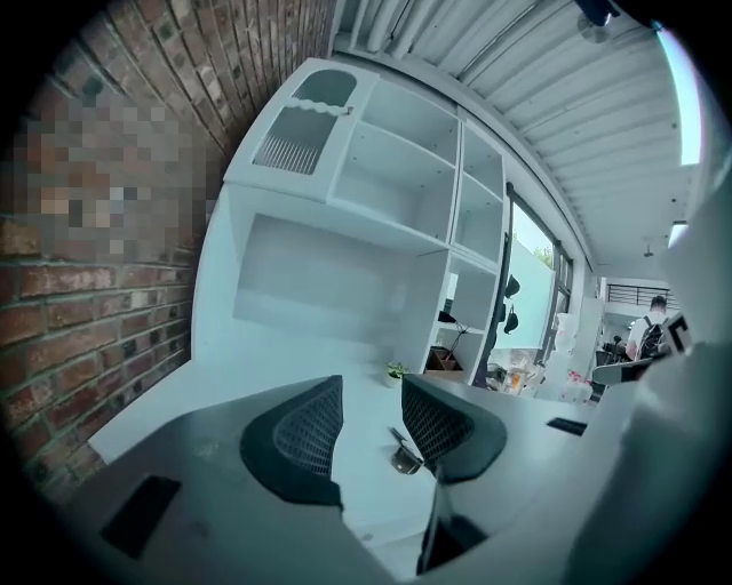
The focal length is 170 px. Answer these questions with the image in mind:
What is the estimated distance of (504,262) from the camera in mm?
1423

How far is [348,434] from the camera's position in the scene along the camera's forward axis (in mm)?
301

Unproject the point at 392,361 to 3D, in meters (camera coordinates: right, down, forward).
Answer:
(0.104, 0.303, 0.721)

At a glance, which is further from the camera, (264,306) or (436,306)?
(264,306)

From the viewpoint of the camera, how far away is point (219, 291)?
43.9 cm

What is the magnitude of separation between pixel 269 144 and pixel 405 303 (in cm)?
73.3

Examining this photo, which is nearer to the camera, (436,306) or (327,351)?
(436,306)

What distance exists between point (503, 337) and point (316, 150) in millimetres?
2291

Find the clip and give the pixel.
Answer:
(400,454)

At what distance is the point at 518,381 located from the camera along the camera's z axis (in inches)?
53.59

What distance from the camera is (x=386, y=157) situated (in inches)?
21.66

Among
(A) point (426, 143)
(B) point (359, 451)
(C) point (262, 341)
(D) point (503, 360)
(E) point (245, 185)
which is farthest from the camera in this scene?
(D) point (503, 360)

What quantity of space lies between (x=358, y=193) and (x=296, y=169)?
1.123ft

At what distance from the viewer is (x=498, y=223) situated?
0.613 m

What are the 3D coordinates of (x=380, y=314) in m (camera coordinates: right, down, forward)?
(0.055, 0.109, 0.832)

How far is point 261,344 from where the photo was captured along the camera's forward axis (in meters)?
0.588

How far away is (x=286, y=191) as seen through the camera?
37.5 centimetres

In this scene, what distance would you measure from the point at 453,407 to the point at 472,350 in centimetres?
70.7
